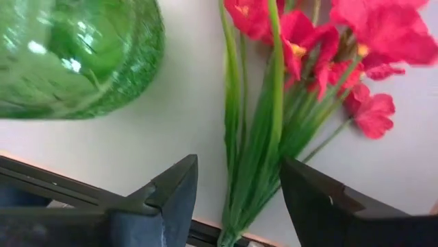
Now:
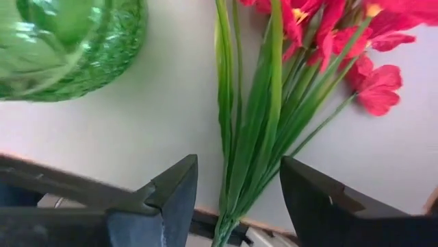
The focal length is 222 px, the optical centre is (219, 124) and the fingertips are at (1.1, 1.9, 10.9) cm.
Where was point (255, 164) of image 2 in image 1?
[257, 180]
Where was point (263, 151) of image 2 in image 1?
[266, 167]
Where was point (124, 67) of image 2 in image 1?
[142, 90]
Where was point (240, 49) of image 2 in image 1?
[246, 75]
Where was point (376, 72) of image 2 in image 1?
[370, 99]
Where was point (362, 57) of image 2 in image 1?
[357, 86]
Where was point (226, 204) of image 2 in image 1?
[229, 218]
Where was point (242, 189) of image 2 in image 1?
[245, 202]
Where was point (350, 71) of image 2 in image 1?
[346, 97]
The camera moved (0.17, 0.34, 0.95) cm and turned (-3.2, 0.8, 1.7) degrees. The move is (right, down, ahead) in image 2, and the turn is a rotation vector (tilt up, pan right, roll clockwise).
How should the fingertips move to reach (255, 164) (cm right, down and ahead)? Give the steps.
Match in image 1: (257, 180)
Lens distortion: small
Corrected for the turn = (257, 180) rotated by (3.2, -0.8, -1.7) degrees = (255, 166)
Disparity in y = 166 - 164 = 2 px, too small to triangulate
Depth by eye ~ 12.0 cm
Right of the camera = (x - centre x) * depth / focal length = (255 - 219) * 12.0 / 222 = 1.9 cm
Down from the camera = (y - centre y) * depth / focal length = (164 - 124) * 12.0 / 222 = 2.2 cm
Offset = (right, down, depth) - fingertips = (1.9, 2.2, 12.0) - (1.1, 1.9, 10.9) = (0.8, 0.3, 1.1) cm
Between the fingers? maybe
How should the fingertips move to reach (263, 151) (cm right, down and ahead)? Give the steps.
Match in image 1: (266, 167)
Lens distortion: small
Corrected for the turn = (266, 167) rotated by (3.2, -0.8, -1.7) degrees = (263, 153)
Disparity in y = 153 - 151 = 2 px, too small to triangulate
Depth by eye ~ 11.4 cm
Right of the camera = (x - centre x) * depth / focal length = (263 - 219) * 11.4 / 222 = 2.3 cm
Down from the camera = (y - centre y) * depth / focal length = (151 - 124) * 11.4 / 222 = 1.4 cm
Offset = (right, down, depth) - fingertips = (2.3, 1.4, 11.4) - (1.1, 1.9, 10.9) = (1.2, -0.5, 0.5) cm
Between the fingers? maybe
